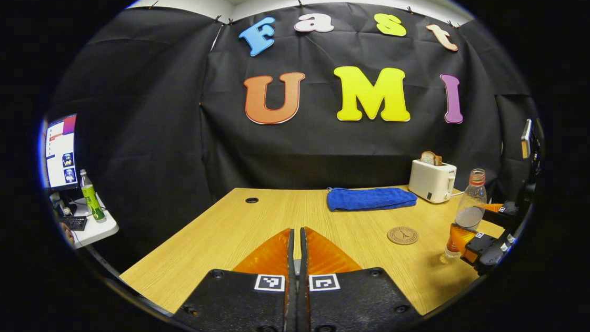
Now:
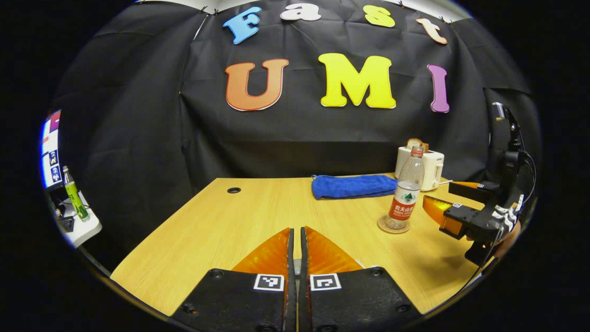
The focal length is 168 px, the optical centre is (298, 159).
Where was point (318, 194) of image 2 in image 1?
[332, 206]
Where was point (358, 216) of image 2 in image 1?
[370, 227]
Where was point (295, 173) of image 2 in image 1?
[311, 185]
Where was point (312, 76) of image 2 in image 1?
[328, 89]
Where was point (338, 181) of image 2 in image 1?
[353, 193]
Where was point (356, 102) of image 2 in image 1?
[371, 116]
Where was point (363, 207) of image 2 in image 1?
[375, 219]
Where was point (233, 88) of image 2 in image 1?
[252, 101]
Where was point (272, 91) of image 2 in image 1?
[290, 105]
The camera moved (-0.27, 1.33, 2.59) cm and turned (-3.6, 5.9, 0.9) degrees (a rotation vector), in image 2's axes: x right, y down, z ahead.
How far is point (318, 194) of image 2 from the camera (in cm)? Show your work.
Match in image 1: (332, 206)
Lens distortion: too large to triangulate
Estimated depth ≈ 52.0 cm
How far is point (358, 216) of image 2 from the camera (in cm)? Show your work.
Match in image 1: (370, 227)
Lens distortion: too large to triangulate
Estimated depth ≈ 40.3 cm
